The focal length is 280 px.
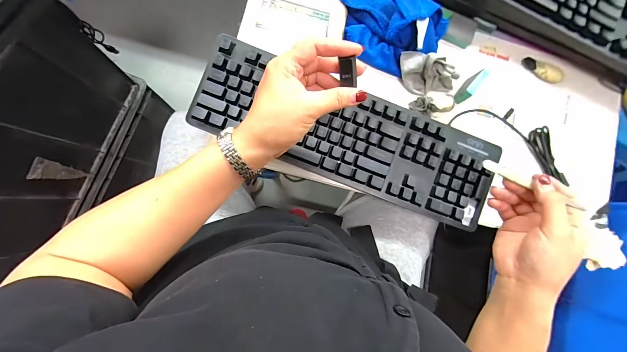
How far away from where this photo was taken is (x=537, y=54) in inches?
17.84

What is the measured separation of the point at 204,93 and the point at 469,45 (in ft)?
1.387

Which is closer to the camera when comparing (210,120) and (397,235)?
(210,120)

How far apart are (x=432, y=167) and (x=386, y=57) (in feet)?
0.589

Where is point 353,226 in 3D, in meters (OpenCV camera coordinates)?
(0.071, 0.089, 0.497)

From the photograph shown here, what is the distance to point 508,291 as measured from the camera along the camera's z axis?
313 millimetres

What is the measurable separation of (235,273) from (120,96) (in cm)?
71.7

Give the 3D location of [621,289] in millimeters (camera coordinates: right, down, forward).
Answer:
(516, 190, 474)

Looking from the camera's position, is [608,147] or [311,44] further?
[608,147]

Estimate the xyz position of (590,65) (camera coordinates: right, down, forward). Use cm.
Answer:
(42.3, -16.8, 43.3)

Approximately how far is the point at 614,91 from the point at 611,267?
28.2 cm

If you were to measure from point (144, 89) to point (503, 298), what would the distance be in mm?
865

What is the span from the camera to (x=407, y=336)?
7.09 inches

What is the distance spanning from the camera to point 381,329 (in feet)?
0.593

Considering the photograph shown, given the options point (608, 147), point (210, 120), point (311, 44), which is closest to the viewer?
point (311, 44)

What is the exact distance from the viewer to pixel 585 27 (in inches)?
16.16

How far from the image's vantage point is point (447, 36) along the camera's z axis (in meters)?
0.437

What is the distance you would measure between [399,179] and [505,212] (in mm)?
135

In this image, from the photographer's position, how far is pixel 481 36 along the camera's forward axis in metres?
0.469

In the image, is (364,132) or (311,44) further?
(364,132)

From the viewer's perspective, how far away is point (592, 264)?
44.6 centimetres

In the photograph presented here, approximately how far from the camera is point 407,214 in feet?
1.545

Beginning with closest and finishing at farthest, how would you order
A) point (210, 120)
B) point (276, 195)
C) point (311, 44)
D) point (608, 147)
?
point (311, 44) < point (210, 120) < point (608, 147) < point (276, 195)
